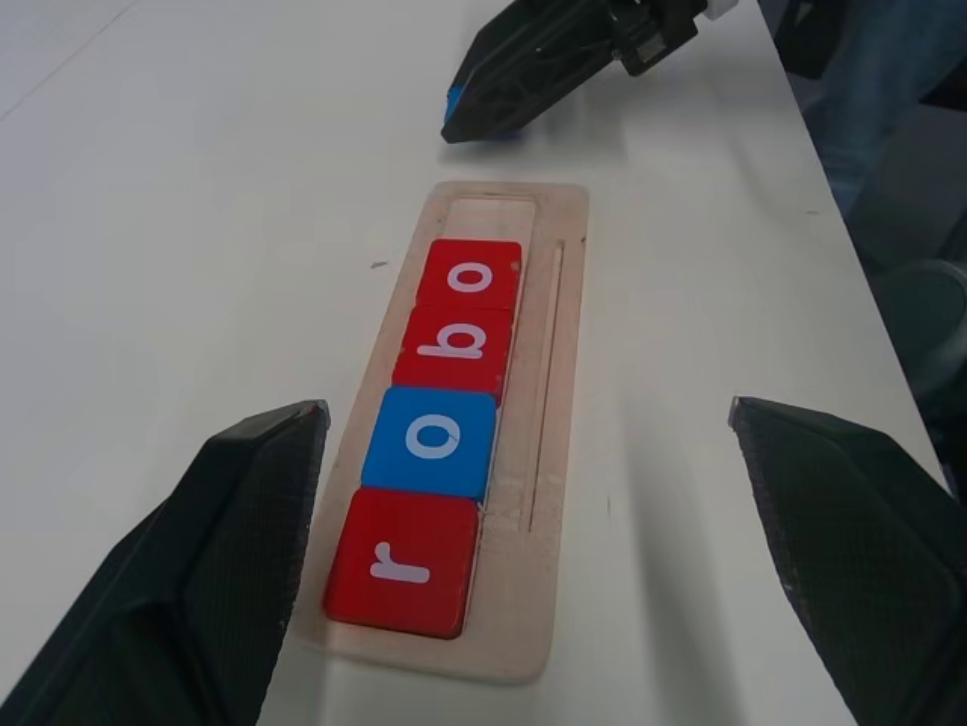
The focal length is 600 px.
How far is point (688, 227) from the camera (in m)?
0.20
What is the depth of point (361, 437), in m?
0.14
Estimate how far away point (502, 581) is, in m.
0.12
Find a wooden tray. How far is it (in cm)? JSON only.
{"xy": [505, 642], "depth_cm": 11.2}
